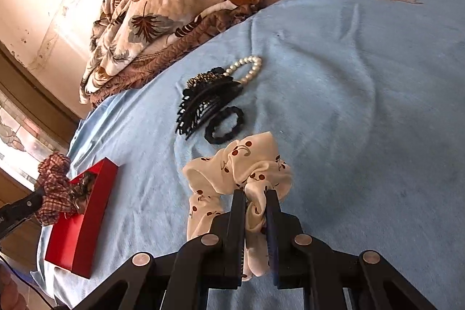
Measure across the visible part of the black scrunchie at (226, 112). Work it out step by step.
Actual size ≈ 5.6 cm
Edge pixels: (209, 142), (241, 110)
Size in the image = √((241 - 209)² + (142 - 110)²) = 45 px
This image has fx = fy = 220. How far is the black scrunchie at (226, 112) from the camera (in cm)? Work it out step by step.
Distance from the camera = focal length · actual size / size in the image = 220 · 5.6 / 45 = 27.4 cm
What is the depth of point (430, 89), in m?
0.146
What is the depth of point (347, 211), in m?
0.138
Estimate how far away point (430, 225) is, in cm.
9.8
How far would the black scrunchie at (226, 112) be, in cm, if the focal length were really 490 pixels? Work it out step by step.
Distance from the camera = focal length · actual size / size in the image = 490 · 5.6 / 45 = 61.0 cm
